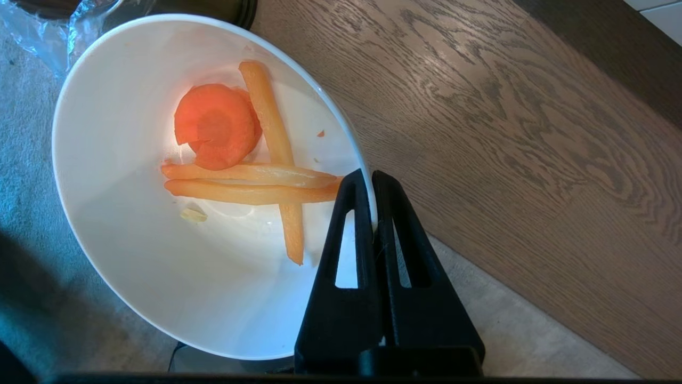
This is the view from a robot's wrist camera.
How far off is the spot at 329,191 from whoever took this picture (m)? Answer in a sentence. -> Along the camera's viewing axis, the spot at 329,191 is 0.136 m out.
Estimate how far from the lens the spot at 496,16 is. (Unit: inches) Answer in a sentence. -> The range from the camera to the spot at 496,16 is 23.4 in.
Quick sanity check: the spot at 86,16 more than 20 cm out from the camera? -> yes
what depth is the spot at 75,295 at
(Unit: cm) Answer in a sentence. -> The estimated depth of the spot at 75,295 from the camera is 86.9 cm.
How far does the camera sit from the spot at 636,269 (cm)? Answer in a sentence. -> The distance from the camera to the spot at 636,269 is 72.3 cm.
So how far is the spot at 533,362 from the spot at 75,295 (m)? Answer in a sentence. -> A straight line from the spot at 533,362 to the spot at 75,295 would be 1.159 m long.
